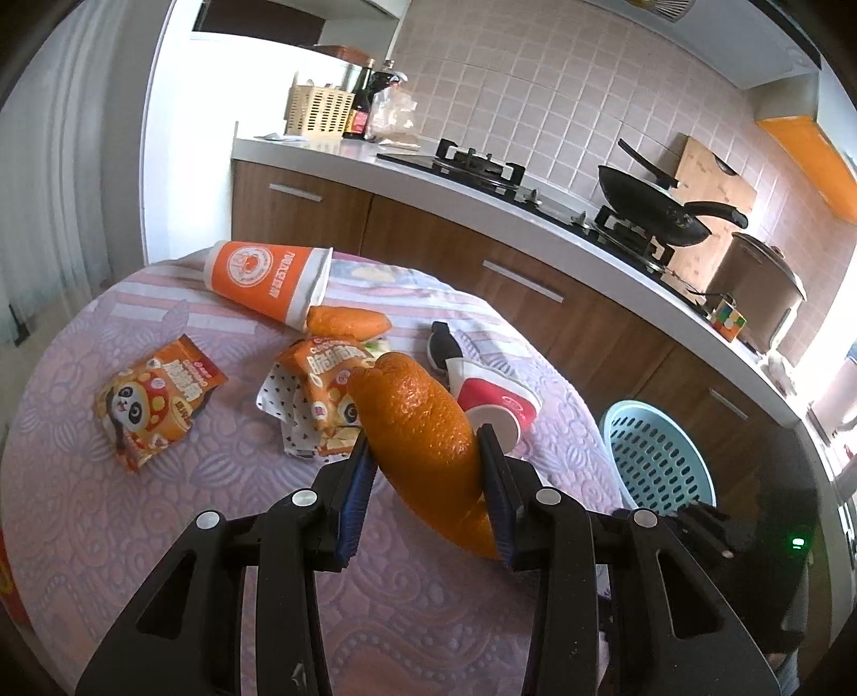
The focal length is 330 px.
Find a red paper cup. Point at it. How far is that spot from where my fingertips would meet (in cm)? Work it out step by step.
Where the fingertips would meet: pixel (429, 439), depth: about 13.1 cm
Red paper cup: pixel (493, 402), depth: about 24.6 cm
Ahead = object depth - fingertip depth = 24.6 - 13.1 = 11.5 cm
Right of the fingertips: about 4.8 cm
Down from the fingertips: about 0.2 cm
Distance = sqrt(ahead^2 + right^2 + down^2) = sqrt(11.5^2 + 4.8^2 + 0.2^2) = 12.5 cm
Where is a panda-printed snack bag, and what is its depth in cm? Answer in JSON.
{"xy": [156, 396], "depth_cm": 16.7}
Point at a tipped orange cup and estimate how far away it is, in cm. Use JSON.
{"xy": [268, 279], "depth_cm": 26.0}
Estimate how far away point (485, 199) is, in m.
0.470
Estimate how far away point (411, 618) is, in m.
0.145
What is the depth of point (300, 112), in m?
0.605
